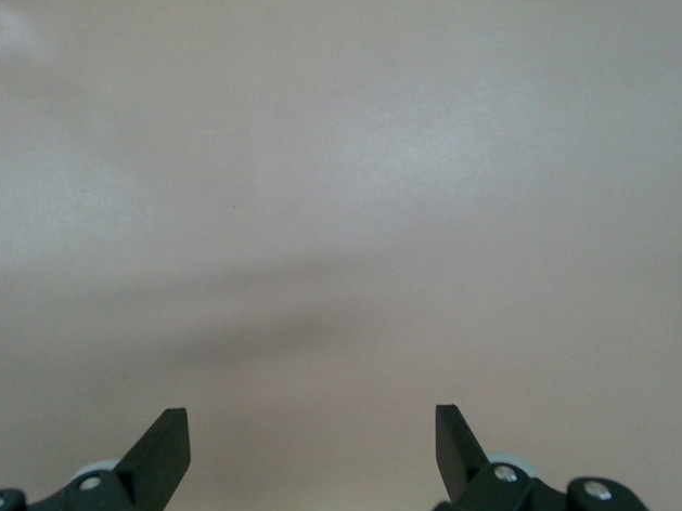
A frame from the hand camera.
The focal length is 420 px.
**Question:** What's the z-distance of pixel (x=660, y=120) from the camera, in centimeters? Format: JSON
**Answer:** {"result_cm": 57.0}

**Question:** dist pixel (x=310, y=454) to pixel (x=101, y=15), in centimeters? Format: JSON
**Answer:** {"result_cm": 70.8}

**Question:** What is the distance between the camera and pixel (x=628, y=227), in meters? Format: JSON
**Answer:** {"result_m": 0.590}

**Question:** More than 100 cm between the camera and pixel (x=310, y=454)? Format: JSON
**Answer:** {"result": false}

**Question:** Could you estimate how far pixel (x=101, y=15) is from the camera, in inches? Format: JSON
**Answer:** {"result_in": 22.9}

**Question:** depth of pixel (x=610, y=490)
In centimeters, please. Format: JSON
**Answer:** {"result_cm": 9.4}

